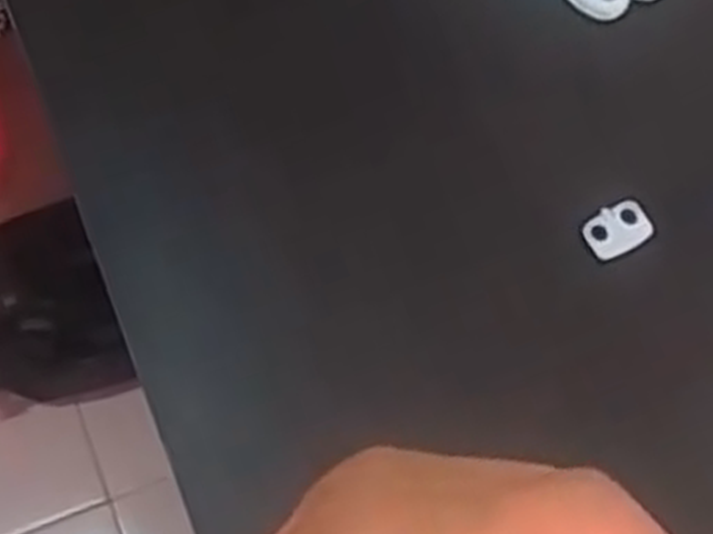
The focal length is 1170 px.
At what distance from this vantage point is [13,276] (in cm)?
109.1

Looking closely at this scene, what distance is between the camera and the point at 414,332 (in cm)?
38.2

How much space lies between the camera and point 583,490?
222 millimetres

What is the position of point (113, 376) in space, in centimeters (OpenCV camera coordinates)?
(-22.8, 10.2, 107.4)

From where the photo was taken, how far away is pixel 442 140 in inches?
15.22

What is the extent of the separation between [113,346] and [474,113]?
2.407 ft

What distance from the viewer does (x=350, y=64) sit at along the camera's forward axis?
0.39m

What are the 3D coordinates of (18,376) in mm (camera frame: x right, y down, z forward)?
(-313, 101, 1055)

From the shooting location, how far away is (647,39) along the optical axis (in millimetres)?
376

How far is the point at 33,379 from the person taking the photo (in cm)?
106.8

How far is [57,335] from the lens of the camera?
1058 mm

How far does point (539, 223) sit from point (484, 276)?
2.4cm

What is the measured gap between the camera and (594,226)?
0.34 meters

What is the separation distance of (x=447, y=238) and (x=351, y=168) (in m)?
0.04

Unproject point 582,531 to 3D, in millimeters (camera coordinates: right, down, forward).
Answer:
(40, 47, 217)
